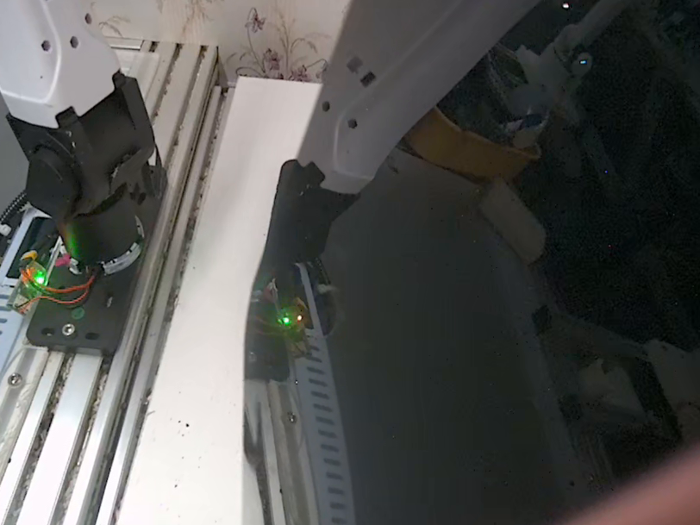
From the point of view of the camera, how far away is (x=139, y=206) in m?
0.50

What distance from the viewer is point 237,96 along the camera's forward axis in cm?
64.8

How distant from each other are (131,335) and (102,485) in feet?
0.37

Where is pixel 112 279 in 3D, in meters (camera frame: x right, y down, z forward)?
(-0.196, 0.014, 0.457)

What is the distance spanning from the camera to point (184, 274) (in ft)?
1.59

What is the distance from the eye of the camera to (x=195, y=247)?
503 millimetres

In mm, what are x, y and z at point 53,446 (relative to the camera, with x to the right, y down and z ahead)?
(-207, 120, 372)

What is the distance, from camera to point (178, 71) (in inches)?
26.16

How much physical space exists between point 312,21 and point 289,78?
0.07m

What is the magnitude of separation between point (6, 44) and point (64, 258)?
178mm

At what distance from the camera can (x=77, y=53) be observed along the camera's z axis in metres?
0.35

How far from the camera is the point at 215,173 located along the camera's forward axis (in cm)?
56.7

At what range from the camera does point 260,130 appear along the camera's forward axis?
2.017 ft

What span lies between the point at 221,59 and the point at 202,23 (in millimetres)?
44

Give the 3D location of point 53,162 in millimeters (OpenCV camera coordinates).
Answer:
(-196, -61, 368)

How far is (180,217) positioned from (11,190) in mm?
163

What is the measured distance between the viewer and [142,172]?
442mm
